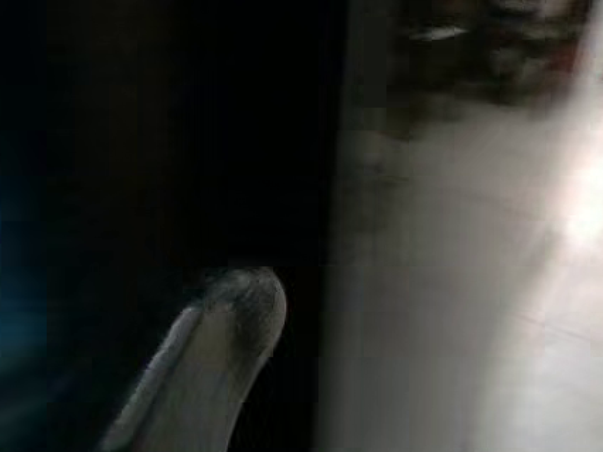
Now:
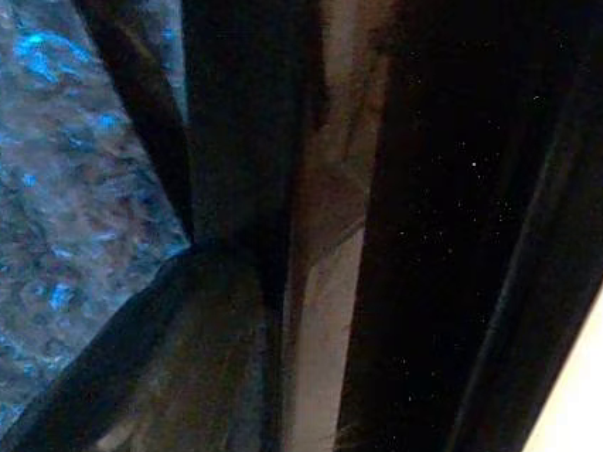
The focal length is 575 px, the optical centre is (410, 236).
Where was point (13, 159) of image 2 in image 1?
out of view
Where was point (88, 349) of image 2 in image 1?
on the gripper
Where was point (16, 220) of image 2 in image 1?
out of view
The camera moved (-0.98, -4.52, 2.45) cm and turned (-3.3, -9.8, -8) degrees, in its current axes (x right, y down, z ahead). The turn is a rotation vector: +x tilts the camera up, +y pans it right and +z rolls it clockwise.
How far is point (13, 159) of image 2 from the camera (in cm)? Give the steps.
Match in image 1: out of view, so can't triangulate
Depth ≈ 10.1 cm
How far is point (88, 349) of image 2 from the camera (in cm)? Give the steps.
Match in image 1: it moves with the camera, so can't triangulate
Depth ≈ 6.5 cm
